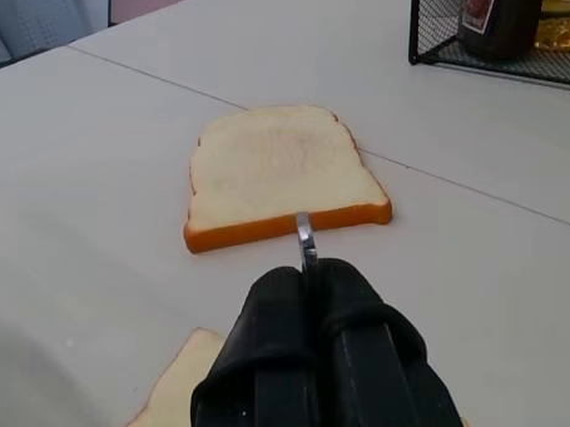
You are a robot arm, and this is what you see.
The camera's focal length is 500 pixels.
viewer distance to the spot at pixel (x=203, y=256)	27.1 centimeters
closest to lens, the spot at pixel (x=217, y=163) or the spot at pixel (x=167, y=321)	the spot at pixel (x=167, y=321)
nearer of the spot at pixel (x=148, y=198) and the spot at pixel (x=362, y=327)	the spot at pixel (x=362, y=327)
